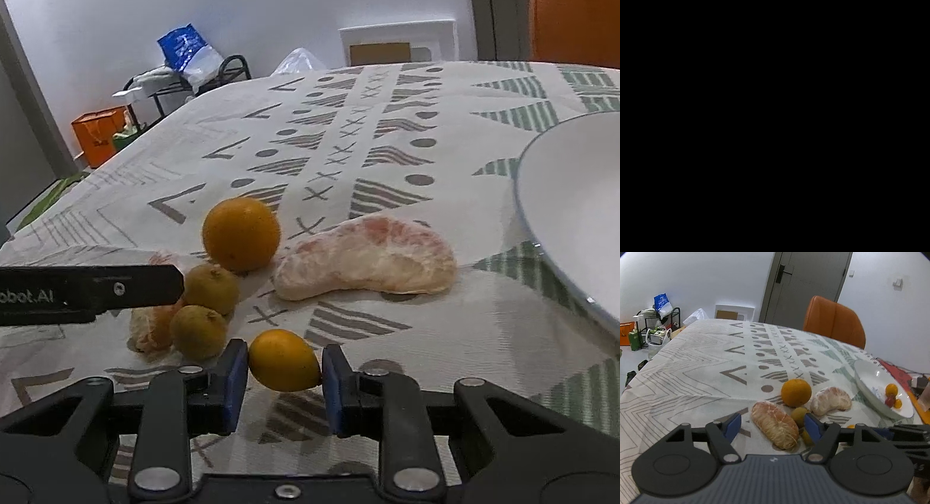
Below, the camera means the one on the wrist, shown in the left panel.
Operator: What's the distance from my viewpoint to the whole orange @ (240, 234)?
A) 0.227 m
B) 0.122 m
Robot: A)
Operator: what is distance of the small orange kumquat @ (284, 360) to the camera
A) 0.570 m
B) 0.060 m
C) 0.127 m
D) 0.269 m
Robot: C)
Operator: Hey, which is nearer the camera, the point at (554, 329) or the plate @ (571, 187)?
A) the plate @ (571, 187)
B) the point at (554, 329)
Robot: B)
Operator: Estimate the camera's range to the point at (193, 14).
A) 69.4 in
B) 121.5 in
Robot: A)
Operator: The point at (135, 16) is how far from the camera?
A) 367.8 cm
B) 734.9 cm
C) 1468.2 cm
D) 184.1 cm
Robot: D)
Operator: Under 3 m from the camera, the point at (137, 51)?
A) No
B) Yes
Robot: B)
